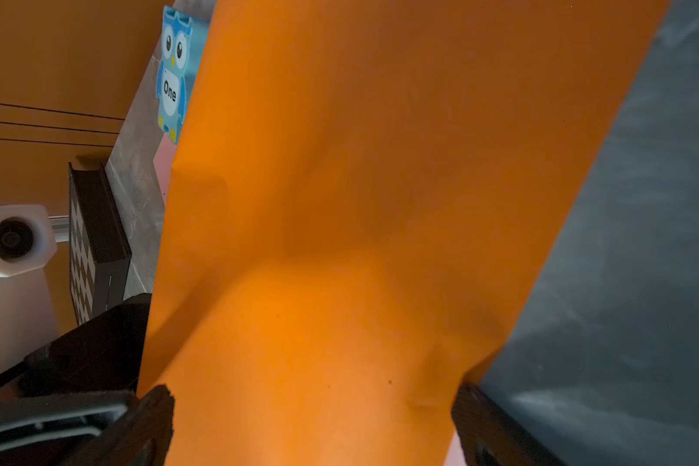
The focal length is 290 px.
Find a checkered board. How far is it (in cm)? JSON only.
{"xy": [99, 246], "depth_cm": 35.8}
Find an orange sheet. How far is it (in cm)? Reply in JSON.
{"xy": [399, 115], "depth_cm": 10.2}
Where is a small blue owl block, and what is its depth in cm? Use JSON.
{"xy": [182, 30], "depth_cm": 17.3}
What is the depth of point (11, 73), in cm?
25.8
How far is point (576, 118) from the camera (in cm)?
7.3
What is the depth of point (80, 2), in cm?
21.8
